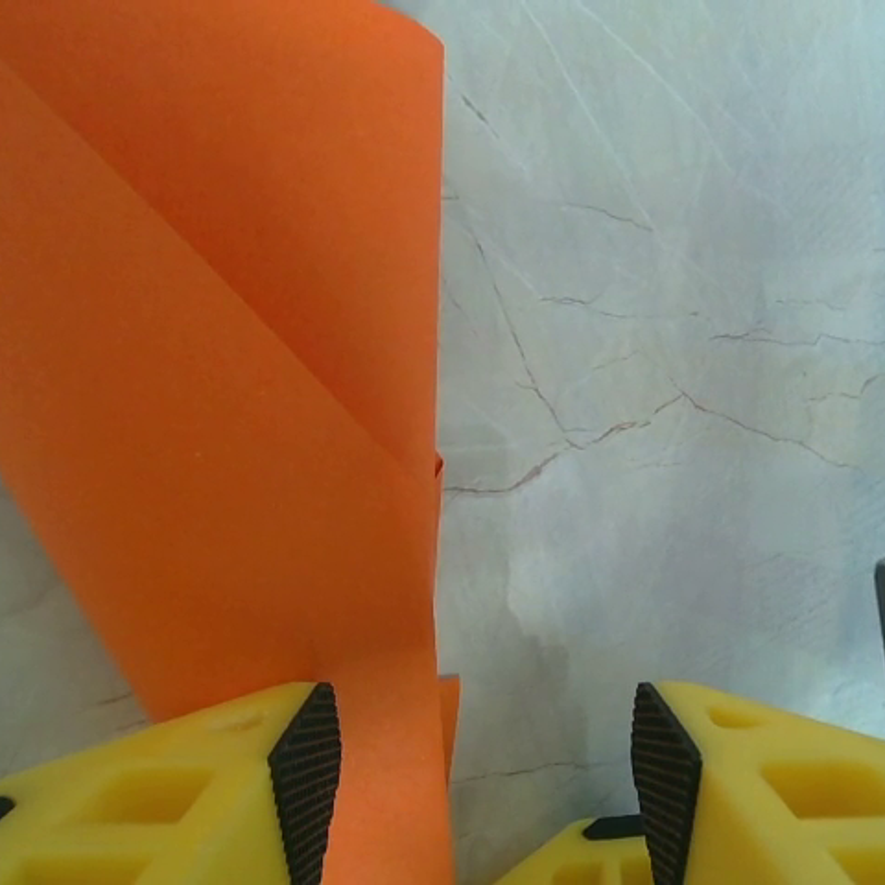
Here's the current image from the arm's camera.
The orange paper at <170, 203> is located 73 millimetres from the end effector's fingertips.
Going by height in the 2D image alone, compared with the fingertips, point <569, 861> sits lower.
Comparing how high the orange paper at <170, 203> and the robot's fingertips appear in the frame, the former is higher.
